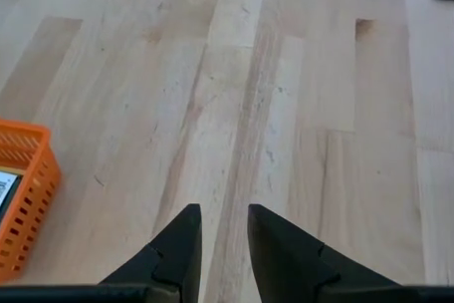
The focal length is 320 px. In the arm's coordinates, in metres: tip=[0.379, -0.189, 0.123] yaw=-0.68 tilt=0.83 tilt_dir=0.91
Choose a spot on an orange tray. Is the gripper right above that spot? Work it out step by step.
Orange tray: at (21, 236)
Going straight down, the gripper lands at: (212, 272)
Gap right in the image ≈ -0.133 m
Gap up in the image ≈ 0.021 m
Image right, in the arm's axes = (cos(yaw), sin(yaw)) = (cos(-0.68), sin(-0.68)) = (0.778, -0.629)
Image up, in the arm's axes = (-sin(yaw), cos(yaw)) = (0.629, 0.778)
Move = gap right × image right + gap up × image up = -0.133 × (0.778, -0.629) + 0.021 × (0.629, 0.778) = (-0.090, 0.100) m
Goal = tip + move = (0.379, -0.189) + (-0.090, 0.100) = (0.289, -0.089) m
Length of the move = √((-0.090)² + 0.100²) = 0.135 m
Lined up (within 0.02 m)? 0.135 ≥ 0.02, so no
